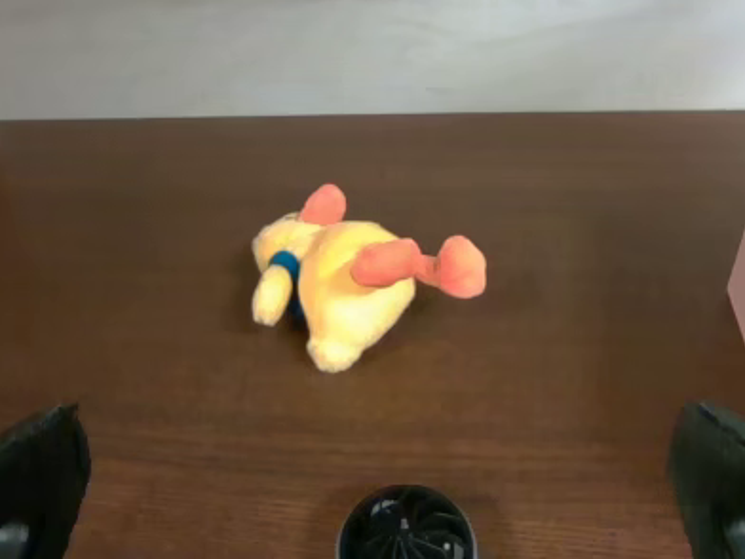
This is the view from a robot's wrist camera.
lateral move to align with the plush duck = 2.2 centimeters to the left
the plush duck approach depth from fingertips = 20.4 centimeters
